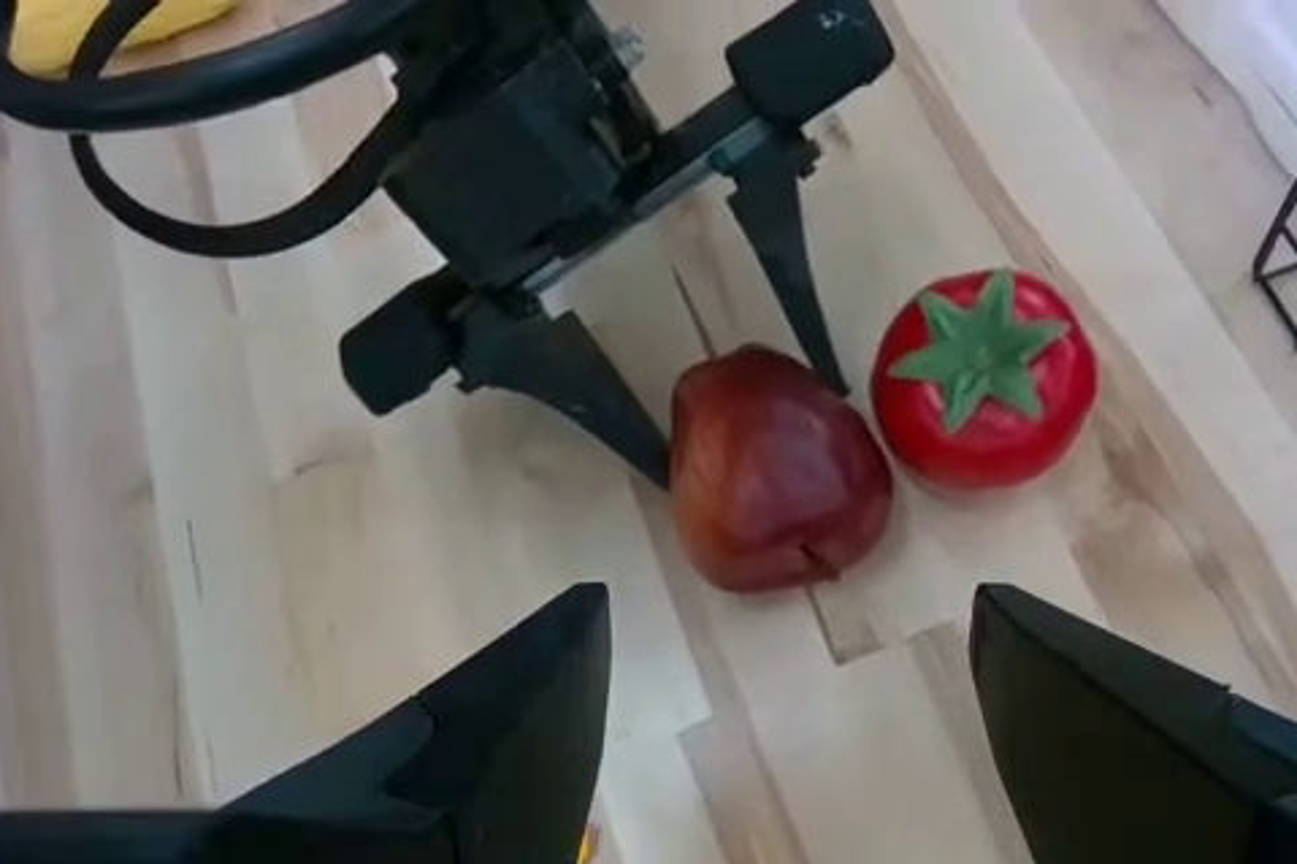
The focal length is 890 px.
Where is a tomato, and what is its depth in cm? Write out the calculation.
Position in the image: (984, 369)
Edges: (872, 392), (1095, 368)
Span in the image = √((1095 - 872)² + (392 - 368)²) = 224 px
True span ≈ 6.6 cm
Distance = focal length · true span / span in the image = 890 · 6.6 / 224 = 26.2 cm
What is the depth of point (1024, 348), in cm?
25.2
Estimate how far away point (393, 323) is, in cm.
26.2
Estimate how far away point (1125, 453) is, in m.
0.30
